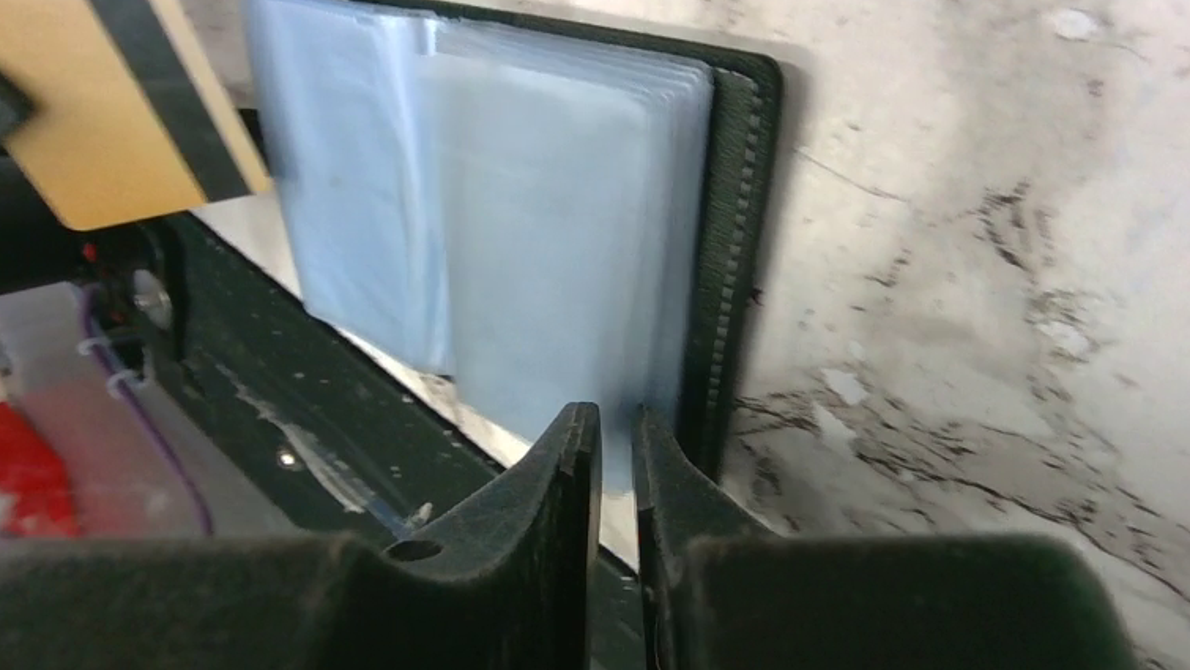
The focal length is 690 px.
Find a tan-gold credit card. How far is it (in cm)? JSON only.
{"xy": [131, 148], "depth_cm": 17.2}
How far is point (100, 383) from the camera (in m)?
0.437
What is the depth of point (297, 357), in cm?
26.3
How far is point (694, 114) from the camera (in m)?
0.120
